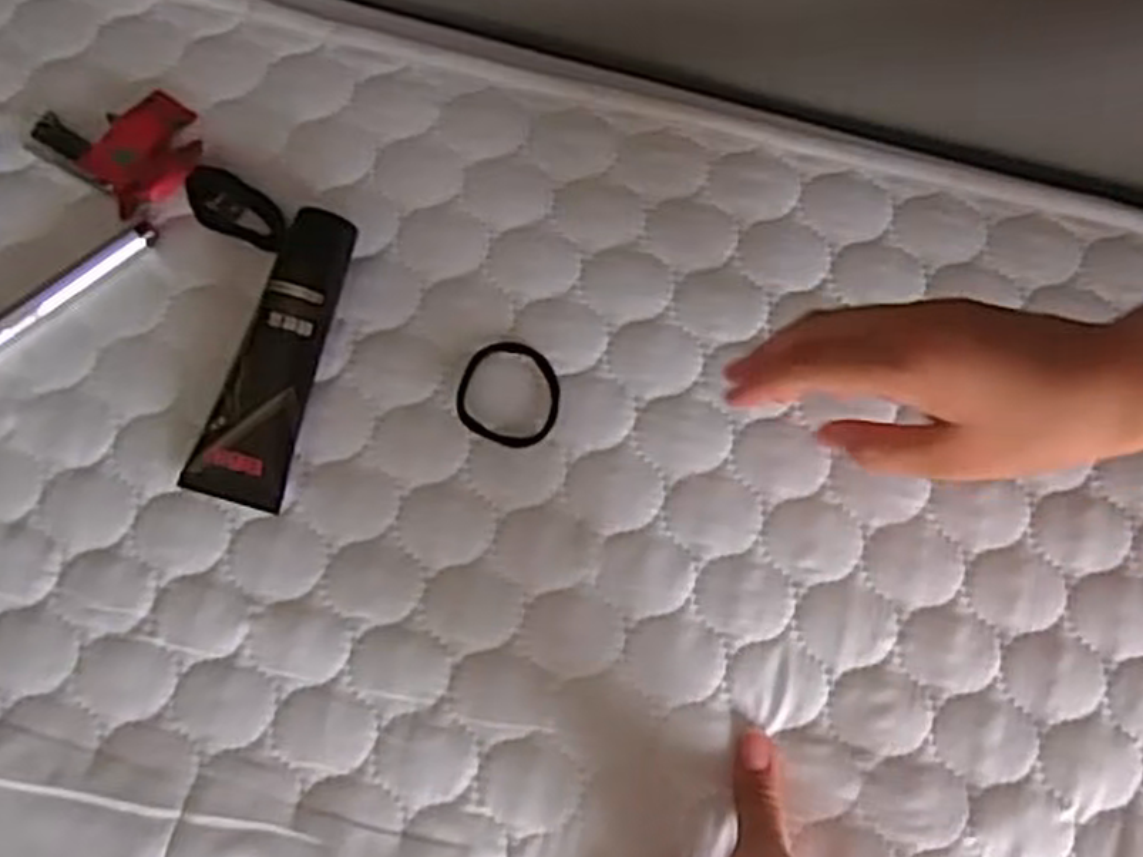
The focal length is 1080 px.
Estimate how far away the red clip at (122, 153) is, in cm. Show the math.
Opposite edges: (46, 112), (162, 200)
True size ~ 6.9 cm
Size in the image = sqrt((162 - 46)**2 + (200 - 112)**2) = 146 px
Distance from the camera = focal length * true size / size in the image = 1080 * 6.9 / 146 = 51.0 cm
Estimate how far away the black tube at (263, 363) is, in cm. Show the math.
Opposite edges: (311, 206), (226, 501)
True size ~ 13.5 cm
Size in the image = sqrt((311 - 226)**2 + (501 - 206)**2) = 307 px
Distance from the camera = focal length * true size / size in the image = 1080 * 13.5 / 307 = 47.5 cm
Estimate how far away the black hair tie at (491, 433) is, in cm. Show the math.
Opposite edges: (509, 340), (509, 448)
True size ~ 4.8 cm
Size in the image = 448 - 340 = 108 px
Distance from the camera = focal length * true size / size in the image = 1080 * 4.8 / 108 = 48.0 cm
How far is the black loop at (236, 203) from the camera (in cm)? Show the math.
Opposite edges: (184, 183), (285, 233)
True size ~ 5.2 cm
Size in the image = sqrt((285 - 184)**2 + (233 - 183)**2) = 113 px
Distance from the camera = focal length * true size / size in the image = 1080 * 5.2 / 113 = 49.7 cm
